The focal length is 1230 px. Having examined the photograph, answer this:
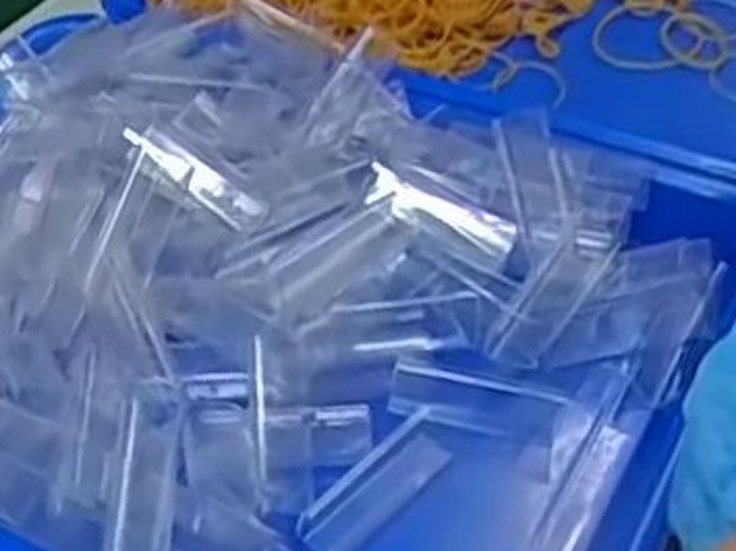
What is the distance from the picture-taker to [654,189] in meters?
0.440

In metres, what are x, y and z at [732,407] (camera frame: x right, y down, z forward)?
(0.075, 0.027, 0.257)

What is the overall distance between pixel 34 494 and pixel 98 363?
4.5cm

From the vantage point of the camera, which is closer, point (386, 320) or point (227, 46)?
point (386, 320)

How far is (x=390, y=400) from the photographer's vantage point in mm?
384

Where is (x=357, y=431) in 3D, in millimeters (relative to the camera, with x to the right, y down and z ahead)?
(-4, 49, 383)

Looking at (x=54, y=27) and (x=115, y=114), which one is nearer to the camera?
(x=115, y=114)

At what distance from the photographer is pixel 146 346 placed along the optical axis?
1.257ft

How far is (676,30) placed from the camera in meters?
0.545

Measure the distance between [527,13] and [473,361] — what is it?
8.63 inches

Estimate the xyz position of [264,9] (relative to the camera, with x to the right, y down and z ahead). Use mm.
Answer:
(-44, -112, 516)

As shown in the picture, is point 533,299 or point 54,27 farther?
point 54,27

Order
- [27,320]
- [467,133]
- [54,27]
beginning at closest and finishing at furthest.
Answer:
[27,320], [467,133], [54,27]

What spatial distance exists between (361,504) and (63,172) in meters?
0.148

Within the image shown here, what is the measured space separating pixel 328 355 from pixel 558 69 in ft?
0.677

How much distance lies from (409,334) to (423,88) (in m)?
0.128

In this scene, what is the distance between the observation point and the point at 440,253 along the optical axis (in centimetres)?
42.2

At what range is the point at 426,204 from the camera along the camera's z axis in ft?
1.421

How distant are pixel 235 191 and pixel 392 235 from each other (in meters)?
0.056

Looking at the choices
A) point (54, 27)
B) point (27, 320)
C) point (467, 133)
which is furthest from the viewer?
point (54, 27)

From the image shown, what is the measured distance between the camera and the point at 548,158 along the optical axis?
1.426 ft

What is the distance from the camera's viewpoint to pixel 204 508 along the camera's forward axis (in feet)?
1.190

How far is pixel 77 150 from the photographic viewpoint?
0.407 meters
